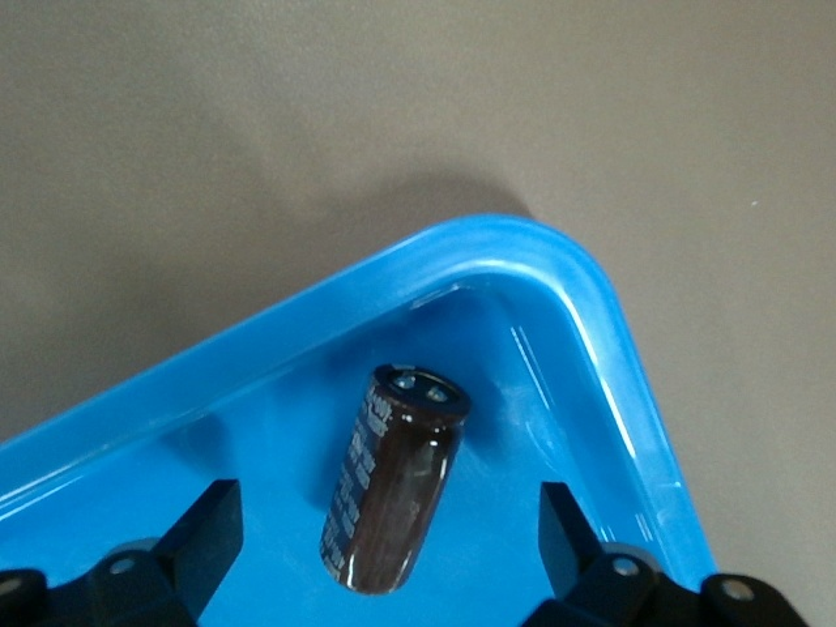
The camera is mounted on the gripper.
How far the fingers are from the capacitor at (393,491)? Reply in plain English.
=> The distance from the fingertips to the capacitor at (393,491) is 3.5 centimetres.
